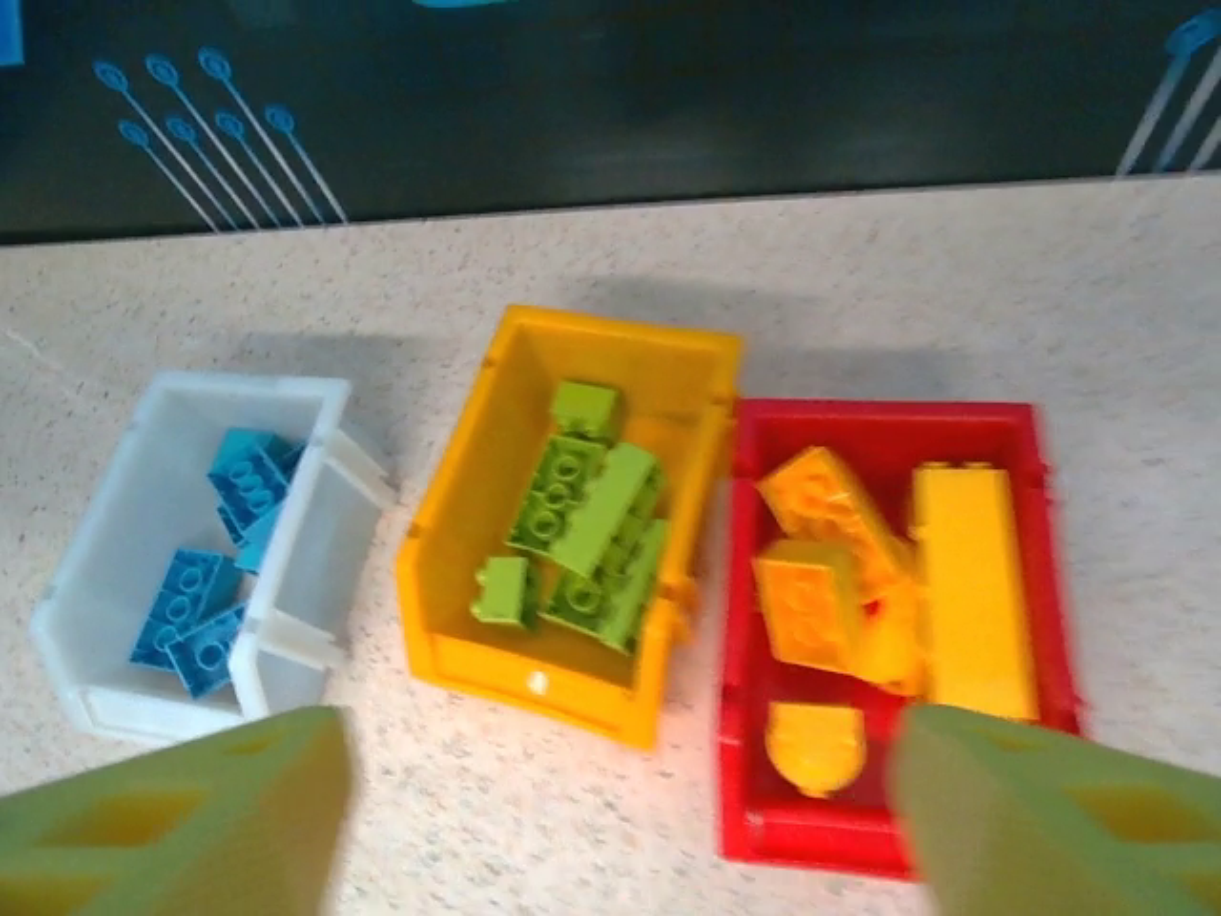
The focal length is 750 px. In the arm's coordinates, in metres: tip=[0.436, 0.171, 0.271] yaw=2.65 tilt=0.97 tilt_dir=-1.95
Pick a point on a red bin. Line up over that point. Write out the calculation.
Red bin: pixel (840, 840)
Spot straight below the gripper: (722, 828)
Gap right in the picture ~ 0.042 m
Gap up in the picture ~ -0.005 m
Picture right, in the arm's axes = (cos(yaw), sin(yaw)) = (cos(2.65), sin(2.65)) = (-0.882, 0.472)
Picture up, in the arm's axes = (-sin(yaw), cos(yaw)) = (-0.472, -0.882)
Move = gap right * picture right + gap up * picture up = 0.042 * (-0.882, 0.472) + (-0.005) * (-0.472, -0.882) = (-0.035, 0.024) m
Goal = tip + move = (0.436, 0.171) + (-0.035, 0.024) = (0.401, 0.195) m
Distance to move = sqrt((-0.035)**2 + 0.024**2) = 0.042 m
Lined up before the move (within 0.02 m)? 0.042 >= 0.02, so no
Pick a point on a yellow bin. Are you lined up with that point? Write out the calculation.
Yellow bin: pixel (554, 691)
Spot straight below the gripper: (722, 828)
Gap right in the picture ~ -0.068 m
Gap up in the picture ~ 0.055 m
Picture right, in the arm's axes = (cos(yaw), sin(yaw)) = (cos(2.65), sin(2.65)) = (-0.882, 0.472)
Picture up, in the arm's axes = (-sin(yaw), cos(yaw)) = (-0.472, -0.882)
Move = gap right * picture right + gap up * picture up = -0.068 * (-0.882, 0.472) + 0.055 * (-0.472, -0.882) = (0.034, -0.081) m
Goal = tip + move = (0.436, 0.171) + (0.034, -0.081) = (0.470, 0.090) m
Distance to move = sqrt(0.034**2 + (-0.081)**2) = 0.088 m
Lined up (within 0.02 m)? 0.088 >= 0.02, so no
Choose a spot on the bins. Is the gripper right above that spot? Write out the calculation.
Bins: pixel (588, 411)
Spot straight below the gripper: (722, 828)
Gap right in the picture ~ -0.055 m
Gap up in the picture ~ 0.196 m
Picture right, in the arm's axes = (cos(yaw), sin(yaw)) = (cos(2.65), sin(2.65)) = (-0.882, 0.472)
Picture up, in the arm's axes = (-sin(yaw), cos(yaw)) = (-0.472, -0.882)
Move = gap right * picture right + gap up * picture up = -0.055 * (-0.882, 0.472) + 0.196 * (-0.472, -0.882) = (-0.044, -0.199) m
Goal = tip + move = (0.436, 0.171) + (-0.044, -0.199) = (0.392, -0.028) m
Distance to move = sqrt((-0.044)**2 + (-0.199)**2) = 0.204 m
Lined up (within 0.02 m)? 0.204 >= 0.02, so no
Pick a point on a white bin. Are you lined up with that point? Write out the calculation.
White bin: pixel (96, 687)
Spot straight below the gripper: (722, 828)
Gap right in the picture ~ -0.295 m
Gap up in the picture ~ 0.064 m
Picture right, in the arm's axes = (cos(yaw), sin(yaw)) = (cos(2.65), sin(2.65)) = (-0.882, 0.472)
Picture up, in the arm's axes = (-sin(yaw), cos(yaw)) = (-0.472, -0.882)
Move = gap right * picture right + gap up * picture up = -0.295 * (-0.882, 0.472) + 0.064 * (-0.472, -0.882) = (0.230, -0.196) m
Goal = tip + move = (0.436, 0.171) + (0.230, -0.196) = (0.666, -0.025) m
Distance to move = sqrt(0.230**2 + (-0.196)**2) = 0.302 m
Lined up (within 0.02 m)? 0.302 >= 0.02, so no
